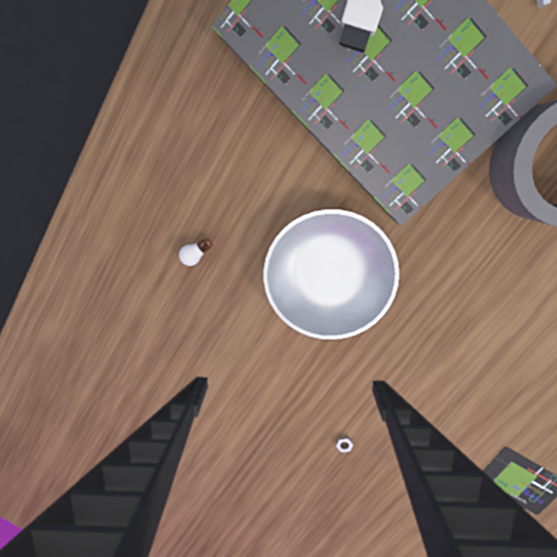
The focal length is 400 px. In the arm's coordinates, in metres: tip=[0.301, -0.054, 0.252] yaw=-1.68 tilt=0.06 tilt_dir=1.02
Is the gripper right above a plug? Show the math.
Plug: pixel (360, 23)
Going straight down, the gripper lands at: (303, 261)
Gap right in the image ≈ 0.041 m
Gap up in the image ≈ 0.198 m
Image right, in the arm's axes = (cos(yaw), sin(yaw)) = (cos(-1.68), sin(-1.68)) = (-0.109, -0.994)
Image up, in the arm's axes = (-sin(yaw), cos(yaw)) = (0.994, -0.109)
Move = gap right × image right + gap up × image up = 0.041 × (-0.109, -0.994) + 0.198 × (0.994, -0.109) = (0.192, -0.062) m
Goal = tip + move = (0.301, -0.054) + (0.192, -0.062) = (0.493, -0.116) m
Distance to move = √(0.192² + (-0.062)²) = 0.202 m
Lined up (within 0.02 m)? 0.202 ≥ 0.02, so no
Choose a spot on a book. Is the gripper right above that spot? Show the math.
Book: pixel (392, 88)
Going straight down, the gripper lands at: (303, 261)
Gap right in the image ≈ 0.071 m
Gap up in the image ≈ 0.154 m
Image right, in the arm's axes = (cos(yaw), sin(yaw)) = (cos(-1.68), sin(-1.68)) = (-0.109, -0.994)
Image up, in the arm's axes = (-sin(yaw), cos(yaw)) = (0.994, -0.109)
Move = gap right × image right + gap up × image up = 0.071 × (-0.109, -0.994) + 0.154 × (0.994, -0.109) = (0.145, -0.087) m
Goal = tip + move = (0.301, -0.054) + (0.145, -0.087) = (0.446, -0.141) m
Distance to move = √(0.145² + (-0.087)²) = 0.169 m
Lined up (within 0.02 m)? 0.169 ≥ 0.02, so no
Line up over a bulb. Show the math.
Bulb: pixel (194, 252)
Going straight down, the gripper lands at: (303, 261)
Gap right in the image ≈ -0.107 m
Gap up in the image ≈ 0.010 m
Image right, in the arm's axes = (cos(yaw), sin(yaw)) = (cos(-1.68), sin(-1.68)) = (-0.109, -0.994)
Image up, in the arm's axes = (-sin(yaw), cos(yaw)) = (0.994, -0.109)
Move = gap right × image right + gap up × image up = -0.107 × (-0.109, -0.994) + 0.010 × (0.994, -0.109) = (0.022, 0.105) m
Goal = tip + move = (0.301, -0.054) + (0.022, 0.105) = (0.323, 0.051) m
Distance to move = √(0.022² + 0.105²) = 0.107 m
Lined up already (within 0.02 m)? 0.107 ≥ 0.02, so no
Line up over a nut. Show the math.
Nut: pixel (344, 447)
Going straight down, the gripper lands at: (303, 261)
Gap right in the image ≈ 0.050 m
Gap up in the image ≈ -0.214 m
Image right, in the arm's axes = (cos(yaw), sin(yaw)) = (cos(-1.68), sin(-1.68)) = (-0.109, -0.994)
Image up, in the arm's axes = (-sin(yaw), cos(yaw)) = (0.994, -0.109)
Move = gap right × image right + gap up × image up = 0.050 × (-0.109, -0.994) + (-0.214) × (0.994, -0.109) = (-0.218, -0.026) m
Goal = tip + move = (0.301, -0.054) + (-0.218, -0.026) = (0.083, -0.080) m
Distance to move = √((-0.218)² + (-0.026)²) = 0.220 m
Lined up already (within 0.02 m)? 0.220 ≥ 0.02, so no
